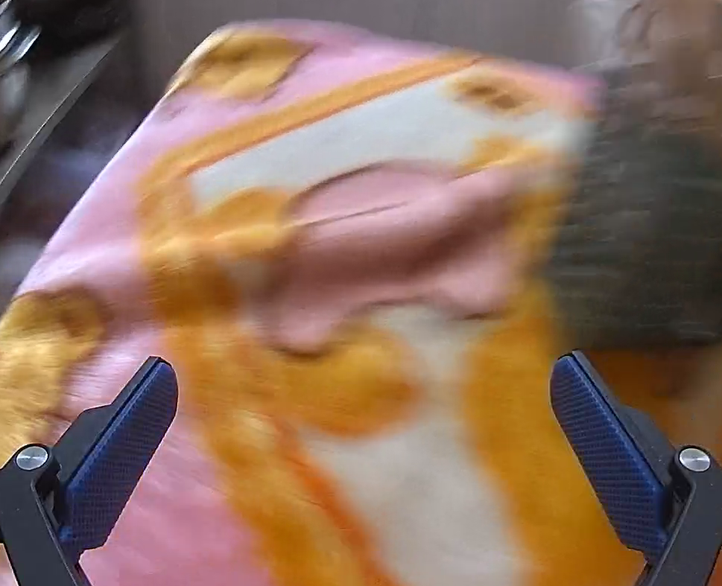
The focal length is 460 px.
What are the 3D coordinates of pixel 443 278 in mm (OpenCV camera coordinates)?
(43, -7, 236)

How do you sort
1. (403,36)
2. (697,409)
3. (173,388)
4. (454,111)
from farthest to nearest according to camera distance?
(403,36)
(454,111)
(697,409)
(173,388)

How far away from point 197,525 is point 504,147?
330 mm

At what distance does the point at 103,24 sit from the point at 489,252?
105.0 cm

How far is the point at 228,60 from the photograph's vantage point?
1.340ft

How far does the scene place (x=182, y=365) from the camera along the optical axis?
187 mm

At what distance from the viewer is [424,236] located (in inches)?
9.68

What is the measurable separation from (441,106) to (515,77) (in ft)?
0.513

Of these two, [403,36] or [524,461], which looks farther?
[403,36]

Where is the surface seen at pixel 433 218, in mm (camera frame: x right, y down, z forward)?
(40, -41, 252)

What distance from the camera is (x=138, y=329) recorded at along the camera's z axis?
19.6cm

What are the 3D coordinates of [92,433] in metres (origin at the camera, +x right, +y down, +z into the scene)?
(-0.054, 0.030, 0.079)

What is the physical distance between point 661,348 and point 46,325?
0.321 meters

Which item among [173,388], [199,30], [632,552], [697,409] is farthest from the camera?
[199,30]

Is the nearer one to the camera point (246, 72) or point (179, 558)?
point (179, 558)

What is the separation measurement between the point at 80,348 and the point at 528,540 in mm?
206

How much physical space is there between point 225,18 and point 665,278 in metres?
1.295

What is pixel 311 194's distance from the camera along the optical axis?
0.275 m

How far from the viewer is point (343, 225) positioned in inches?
9.53

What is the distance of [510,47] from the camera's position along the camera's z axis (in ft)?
4.250

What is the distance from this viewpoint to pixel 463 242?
0.254 metres

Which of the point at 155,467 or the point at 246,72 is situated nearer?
the point at 155,467

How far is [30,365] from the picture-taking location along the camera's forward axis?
172 mm
